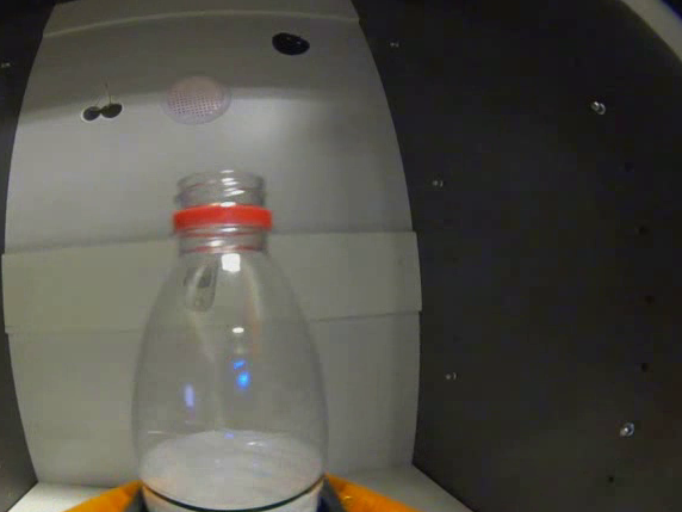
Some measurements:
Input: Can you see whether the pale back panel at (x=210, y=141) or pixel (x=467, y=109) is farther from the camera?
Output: The pale back panel at (x=210, y=141).
